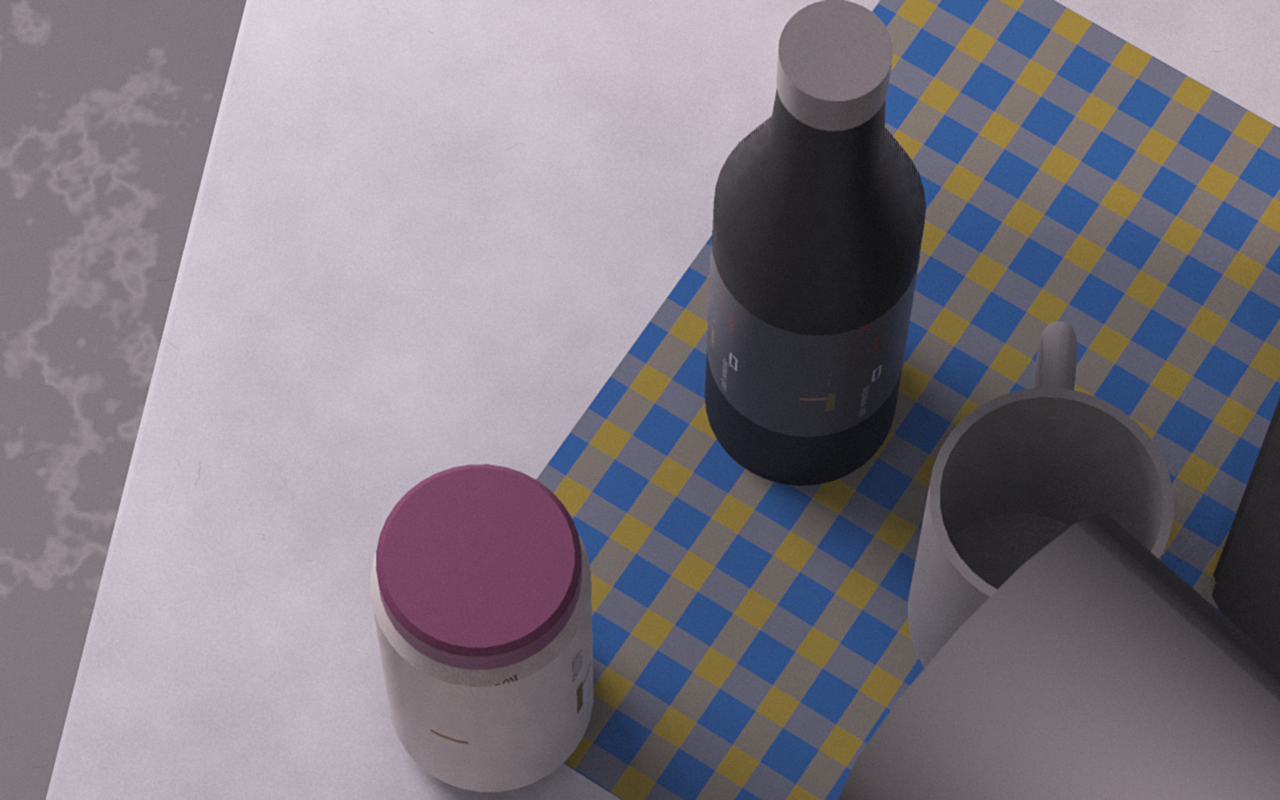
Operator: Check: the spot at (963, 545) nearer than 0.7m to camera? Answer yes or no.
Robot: No.
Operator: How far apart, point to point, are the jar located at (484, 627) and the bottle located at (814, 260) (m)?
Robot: 0.14m.
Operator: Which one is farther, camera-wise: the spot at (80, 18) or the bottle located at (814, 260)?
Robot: The spot at (80, 18).
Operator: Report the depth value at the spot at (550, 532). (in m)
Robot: 1.14m.
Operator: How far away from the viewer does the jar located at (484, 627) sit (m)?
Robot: 1.13m.
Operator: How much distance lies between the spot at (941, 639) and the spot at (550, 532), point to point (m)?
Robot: 0.14m.
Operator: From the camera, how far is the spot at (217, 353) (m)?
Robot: 1.29m.
